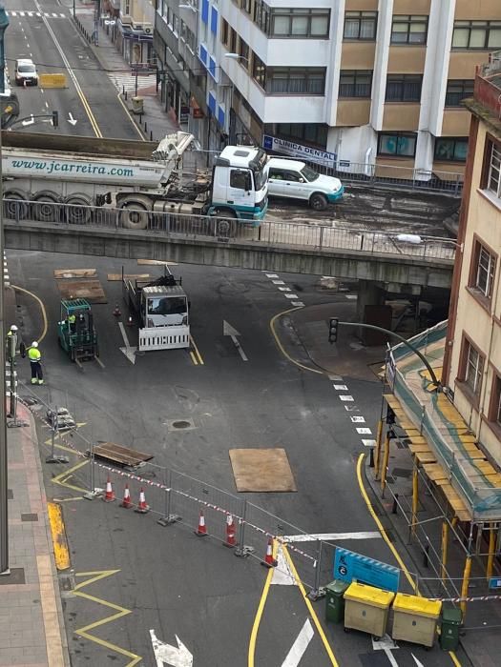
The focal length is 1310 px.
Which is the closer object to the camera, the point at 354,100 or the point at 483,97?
the point at 483,97

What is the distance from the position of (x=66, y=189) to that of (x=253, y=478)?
17.5 meters

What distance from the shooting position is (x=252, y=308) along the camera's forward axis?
5856 cm

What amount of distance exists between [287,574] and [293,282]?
27247mm

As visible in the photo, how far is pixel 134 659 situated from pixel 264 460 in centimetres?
1276

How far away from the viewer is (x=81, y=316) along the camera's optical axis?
169 feet

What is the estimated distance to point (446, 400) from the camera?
4016cm

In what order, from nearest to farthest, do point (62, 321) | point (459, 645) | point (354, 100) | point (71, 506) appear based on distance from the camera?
point (459, 645) → point (71, 506) → point (62, 321) → point (354, 100)

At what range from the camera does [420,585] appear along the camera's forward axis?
120 feet

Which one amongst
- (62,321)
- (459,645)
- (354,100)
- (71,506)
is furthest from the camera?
(354,100)

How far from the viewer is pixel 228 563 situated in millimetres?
37156

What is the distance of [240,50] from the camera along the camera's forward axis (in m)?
76.9

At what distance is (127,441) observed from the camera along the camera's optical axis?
45000 millimetres

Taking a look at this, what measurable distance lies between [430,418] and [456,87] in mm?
34717

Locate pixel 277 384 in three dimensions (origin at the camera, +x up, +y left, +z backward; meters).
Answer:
(-1.98, -1.03, -50.62)

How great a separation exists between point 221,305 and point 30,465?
18452 millimetres

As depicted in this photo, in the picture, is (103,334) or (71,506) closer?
(71,506)

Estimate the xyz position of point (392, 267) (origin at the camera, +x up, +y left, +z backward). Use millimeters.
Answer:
(2600, -5575, -51281)

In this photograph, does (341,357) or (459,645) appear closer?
(459,645)

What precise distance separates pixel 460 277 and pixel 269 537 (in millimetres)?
9798

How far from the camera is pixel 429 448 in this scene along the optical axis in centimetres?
3703

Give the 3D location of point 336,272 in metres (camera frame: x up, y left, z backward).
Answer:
(2.40, -3.40, -51.72)

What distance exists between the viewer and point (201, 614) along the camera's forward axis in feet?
113
